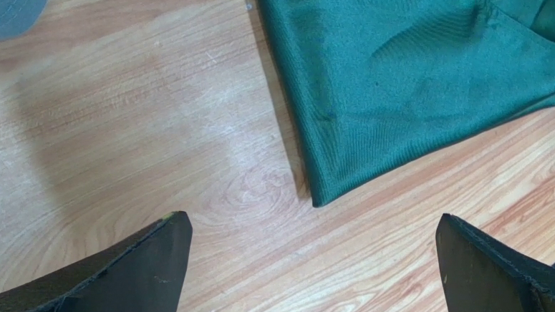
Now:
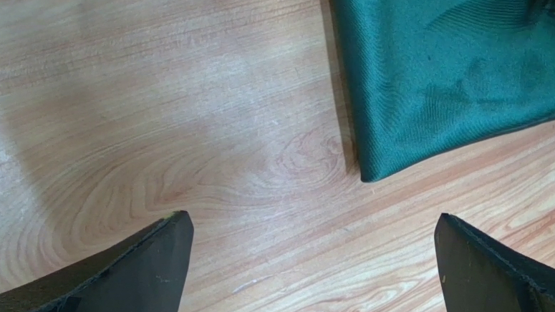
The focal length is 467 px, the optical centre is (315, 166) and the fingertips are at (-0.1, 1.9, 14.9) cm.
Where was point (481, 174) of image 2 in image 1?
[427, 186]
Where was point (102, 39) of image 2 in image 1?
[41, 111]
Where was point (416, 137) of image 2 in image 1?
[366, 157]
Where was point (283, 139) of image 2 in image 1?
[225, 179]
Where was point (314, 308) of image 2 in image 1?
out of view
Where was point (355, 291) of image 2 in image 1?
[313, 309]
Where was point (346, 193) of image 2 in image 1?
[293, 221]
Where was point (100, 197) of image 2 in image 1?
[56, 253]
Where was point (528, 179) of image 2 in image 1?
[475, 186]
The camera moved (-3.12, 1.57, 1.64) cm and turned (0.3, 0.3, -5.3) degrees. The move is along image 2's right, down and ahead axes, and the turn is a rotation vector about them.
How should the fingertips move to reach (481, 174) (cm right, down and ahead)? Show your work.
Same point in image 1: (427, 186)
Lens distortion: small
Corrected for the turn = (427, 186) rotated by (-0.3, -0.3, 5.3) degrees = (422, 199)
Parallax in x = 422 - 481 = -59 px
Pixels from centre = 422 - 315 = 107 px
Depth = (focal length * move right - pixels from centre * move ahead) / parallax = (467 * (-3.12) - 107 * 1.64) / (-59) = (-1457.04 - 175.48) / (-59) = -1632.52 / (-59) = 27.7 cm
Right of the camera = (x - centre x) * depth / focal length = (481 - 315) * 27.7 / 467 = 9.8 cm
Down from the camera = (y - centre y) * depth / focal length = (174 - 166) * 27.7 / 467 = 0.5 cm
Offset = (right, down, depth) - fingertips = (9.8, 0.5, 27.7) - (-0.1, 1.9, 14.9) = (9.9, -1.4, 12.8) cm
Would closing now pinch that exact spot? no
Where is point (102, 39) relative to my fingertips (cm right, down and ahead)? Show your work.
Same point in image 1: (41, 111)
Lens distortion: small
Corrected for the turn = (41, 111) rotated by (-0.3, -0.3, 5.3) degrees = (44, 88)
Parallax in x = 44 - 102 = -58 px
Pixels from centre = 44 - 315 = -271 px
Depth = (focal length * move right - pixels from centre * move ahead) / parallax = (467 * (-3.12) - (-271) * 1.64) / (-58) = (-1457.04 - (-444.44)) / (-58) = -1012.6 / (-58) = 17.5 cm
Right of the camera = (x - centre x) * depth / focal length = (102 - 315) * 17.5 / 467 = -8.0 cm
Down from the camera = (y - centre y) * depth / focal length = (39 - 166) * 17.5 / 467 = -4.8 cm
Offset = (right, down, depth) - fingertips = (-8.0, -4.8, 17.5) - (-0.1, 1.9, 14.9) = (-7.9, -6.7, 2.6) cm
Would closing now pinch that exact spot? no
